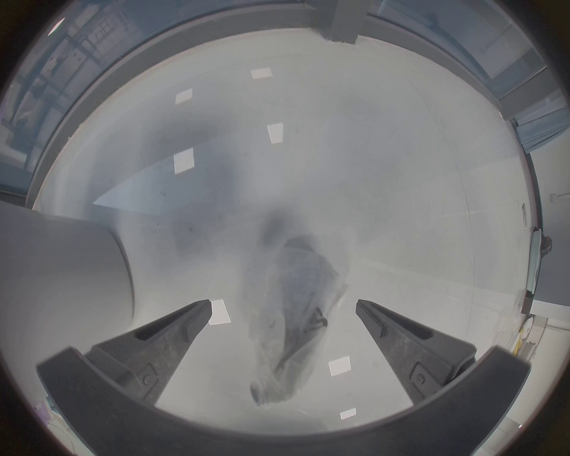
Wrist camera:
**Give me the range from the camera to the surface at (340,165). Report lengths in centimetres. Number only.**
16.2

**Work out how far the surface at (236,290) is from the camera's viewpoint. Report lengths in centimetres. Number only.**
14.9

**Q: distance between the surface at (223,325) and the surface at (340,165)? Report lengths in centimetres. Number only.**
22.0

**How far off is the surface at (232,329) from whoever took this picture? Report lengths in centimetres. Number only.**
14.6

